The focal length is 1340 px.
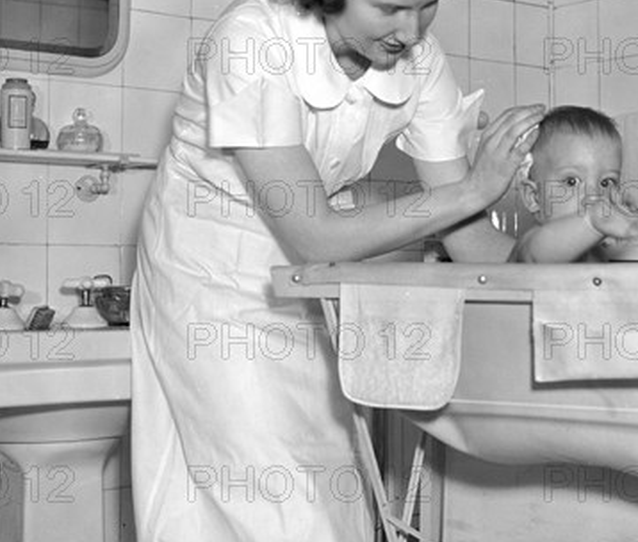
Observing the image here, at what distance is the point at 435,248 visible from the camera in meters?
2.43

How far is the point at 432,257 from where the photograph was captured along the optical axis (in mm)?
2419

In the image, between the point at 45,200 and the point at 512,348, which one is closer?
the point at 512,348

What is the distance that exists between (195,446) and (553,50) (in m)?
1.86

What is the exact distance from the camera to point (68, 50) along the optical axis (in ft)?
8.20

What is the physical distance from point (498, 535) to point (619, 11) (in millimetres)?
1622

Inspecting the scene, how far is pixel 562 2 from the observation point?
331 cm

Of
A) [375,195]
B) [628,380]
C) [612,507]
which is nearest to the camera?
[628,380]

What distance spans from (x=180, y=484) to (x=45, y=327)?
1.97 feet

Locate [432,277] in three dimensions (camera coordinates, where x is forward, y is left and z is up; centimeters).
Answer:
(160, -13, -1)

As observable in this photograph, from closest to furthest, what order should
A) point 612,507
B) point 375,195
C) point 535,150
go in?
point 612,507 → point 535,150 → point 375,195

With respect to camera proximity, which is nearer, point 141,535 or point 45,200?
point 141,535

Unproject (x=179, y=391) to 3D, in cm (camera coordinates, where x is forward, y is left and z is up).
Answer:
(184, 19, -16)

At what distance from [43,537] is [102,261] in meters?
0.61

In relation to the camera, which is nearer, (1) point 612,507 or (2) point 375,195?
(1) point 612,507

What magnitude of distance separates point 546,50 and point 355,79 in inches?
63.0

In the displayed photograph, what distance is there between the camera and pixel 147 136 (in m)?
2.60

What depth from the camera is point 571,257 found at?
178 cm

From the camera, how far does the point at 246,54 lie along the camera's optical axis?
1716 millimetres

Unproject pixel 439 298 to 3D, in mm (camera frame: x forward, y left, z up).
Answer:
(1589, -142, -33)

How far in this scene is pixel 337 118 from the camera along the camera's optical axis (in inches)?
72.3

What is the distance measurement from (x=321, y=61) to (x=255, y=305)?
13.4 inches

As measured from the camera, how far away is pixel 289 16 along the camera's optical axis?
5.79 ft
